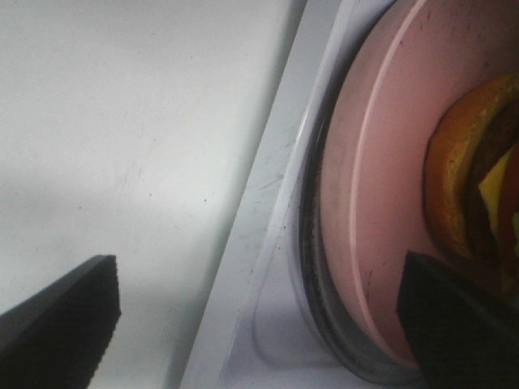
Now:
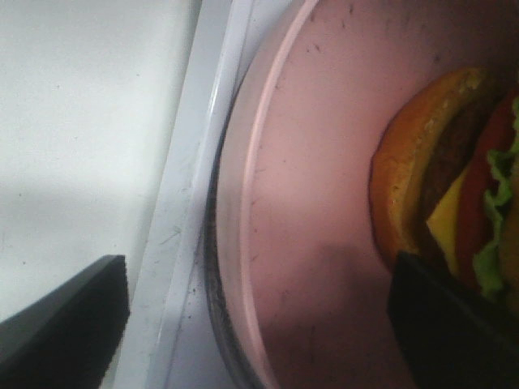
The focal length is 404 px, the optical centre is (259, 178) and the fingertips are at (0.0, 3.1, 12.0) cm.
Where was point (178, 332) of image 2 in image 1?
[271, 257]
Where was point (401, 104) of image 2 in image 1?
[457, 97]
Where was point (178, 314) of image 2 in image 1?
[273, 242]
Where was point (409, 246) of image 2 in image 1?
[457, 211]
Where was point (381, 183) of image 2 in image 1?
[438, 158]
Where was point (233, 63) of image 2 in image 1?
[336, 51]
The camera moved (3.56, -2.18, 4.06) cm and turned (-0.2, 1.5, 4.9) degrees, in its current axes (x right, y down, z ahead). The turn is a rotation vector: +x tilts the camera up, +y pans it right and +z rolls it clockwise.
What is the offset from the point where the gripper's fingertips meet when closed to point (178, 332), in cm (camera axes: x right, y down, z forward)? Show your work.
Same point in image 1: (271, 257)
Lens distortion: small
Corrected for the turn = (271, 257) rotated by (0.2, -1.5, -4.9) degrees = (267, 255)
Parallax in x = 267 − 178 = 89 px
Pixels from centre = 267 − 259 = 8 px
Depth = (focal length × move right − pixels from centre × move ahead) / parallax = (404 × 3.56 − 8 × 4.06) / 89 = (1438.24 − 32.48) / 89 = 1405.76 / 89 = 15.8 cm
Right of the camera = (x − centre x) × depth / focal length = (178 − 259) × 15.8 / 404 = -3.2 cm
Down from the camera = (y − centre y) × depth / focal length = (332 − 178) × 15.8 / 404 = 6.0 cm
From the fingertips = (right, down, depth) − fingertips = (-3.2, 6.0, 15.8) − (0.0, 3.1, 12.0) = (-3.2, 2.9, 3.8) cm
Between the fingers? no
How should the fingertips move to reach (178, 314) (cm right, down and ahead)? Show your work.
Same point in image 1: (273, 242)
Lens distortion: small
Corrected for the turn = (273, 242) rotated by (0.2, -1.5, -4.9) degrees = (268, 240)
Parallax in x = 268 − 178 = 90 px
Pixels from centre = 268 − 259 = 9 px
Depth = (focal length × move right − pixels from centre × move ahead) / parallax = (404 × 3.56 − 9 × 4.06) / 90 = (1438.24 − 36.54) / 90 = 1401.7 / 90 = 15.6 cm
Right of the camera = (x − centre x) × depth / focal length = (178 − 259) × 15.6 / 404 = -3.1 cm
Down from the camera = (y − centre y) × depth / focal length = (314 − 178) × 15.6 / 404 = 5.3 cm
From the fingertips = (right, down, depth) − fingertips = (-3.1, 5.3, 15.6) − (0.0, 3.1, 12.0) = (-3.1, 2.2, 3.6) cm
Between the fingers? no
